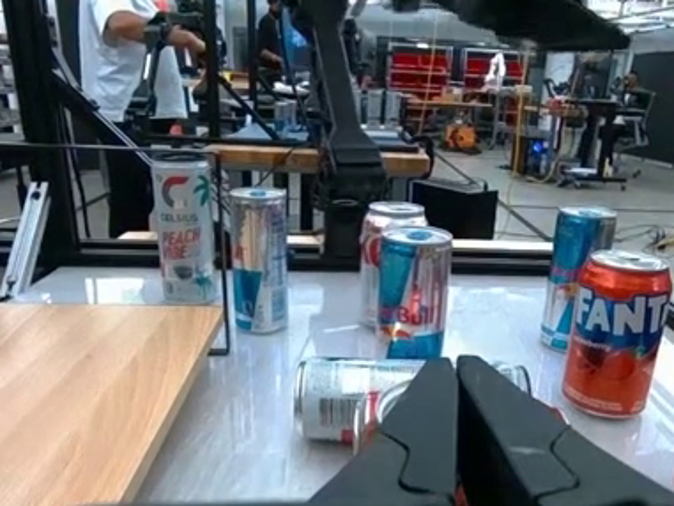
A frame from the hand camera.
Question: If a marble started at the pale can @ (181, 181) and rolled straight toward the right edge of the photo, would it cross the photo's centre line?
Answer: Yes.

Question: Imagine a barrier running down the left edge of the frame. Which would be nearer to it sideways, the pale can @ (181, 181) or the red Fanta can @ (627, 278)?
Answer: The pale can.

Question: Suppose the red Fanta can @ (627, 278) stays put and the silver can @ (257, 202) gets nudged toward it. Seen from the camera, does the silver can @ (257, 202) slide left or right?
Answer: Right.

